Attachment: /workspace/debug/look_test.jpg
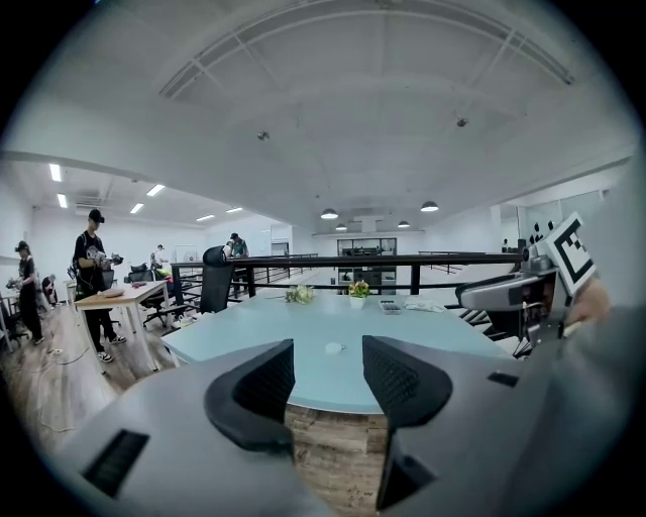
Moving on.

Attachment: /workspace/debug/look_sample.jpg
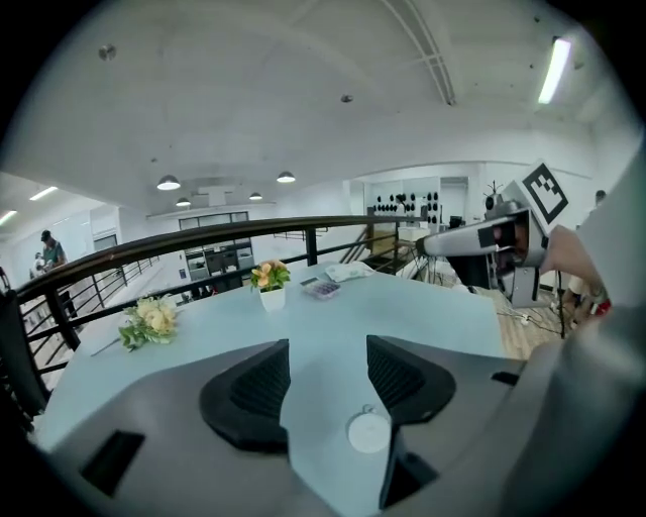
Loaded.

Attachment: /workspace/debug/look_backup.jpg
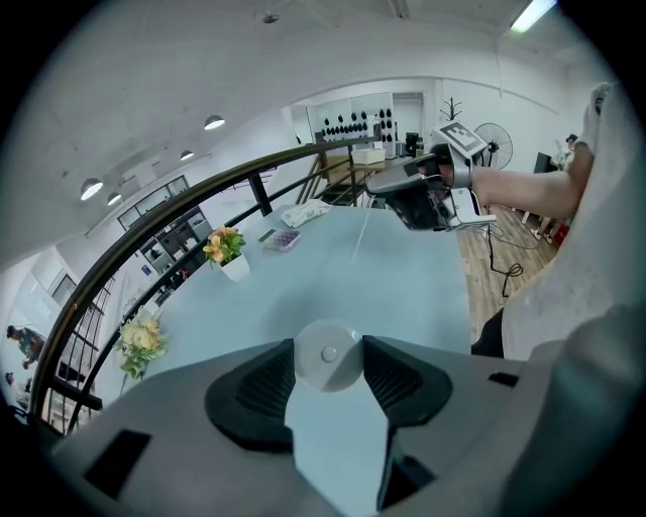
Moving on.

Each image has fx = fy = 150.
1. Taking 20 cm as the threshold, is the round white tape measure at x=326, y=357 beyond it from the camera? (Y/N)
N
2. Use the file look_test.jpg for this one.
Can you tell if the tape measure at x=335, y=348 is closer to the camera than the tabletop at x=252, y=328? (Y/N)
Y
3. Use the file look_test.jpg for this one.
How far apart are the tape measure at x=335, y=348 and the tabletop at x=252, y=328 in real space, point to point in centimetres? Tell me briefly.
Estimated: 35.6 cm.
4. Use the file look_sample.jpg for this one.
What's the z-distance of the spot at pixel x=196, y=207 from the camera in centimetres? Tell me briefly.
The spot at pixel x=196, y=207 sits about 442.8 cm away.
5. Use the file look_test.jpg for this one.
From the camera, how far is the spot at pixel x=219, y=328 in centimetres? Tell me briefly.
The spot at pixel x=219, y=328 sits about 53.5 cm away.
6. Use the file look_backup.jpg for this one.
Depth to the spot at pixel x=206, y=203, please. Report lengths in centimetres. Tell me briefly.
It's roughly 476.4 cm from the lens.
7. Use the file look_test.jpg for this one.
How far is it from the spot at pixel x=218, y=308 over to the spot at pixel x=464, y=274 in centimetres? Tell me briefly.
Best guess: 350.3 cm.
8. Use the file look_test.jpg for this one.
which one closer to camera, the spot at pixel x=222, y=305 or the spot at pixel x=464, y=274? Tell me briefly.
The spot at pixel x=222, y=305 is the nearer one.
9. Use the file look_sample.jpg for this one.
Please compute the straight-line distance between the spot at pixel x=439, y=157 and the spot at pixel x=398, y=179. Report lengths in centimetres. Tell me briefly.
Looks like 212.0 cm.
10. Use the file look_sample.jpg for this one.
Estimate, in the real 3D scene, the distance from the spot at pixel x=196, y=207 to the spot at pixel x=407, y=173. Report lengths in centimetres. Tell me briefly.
Close to 709.9 cm.
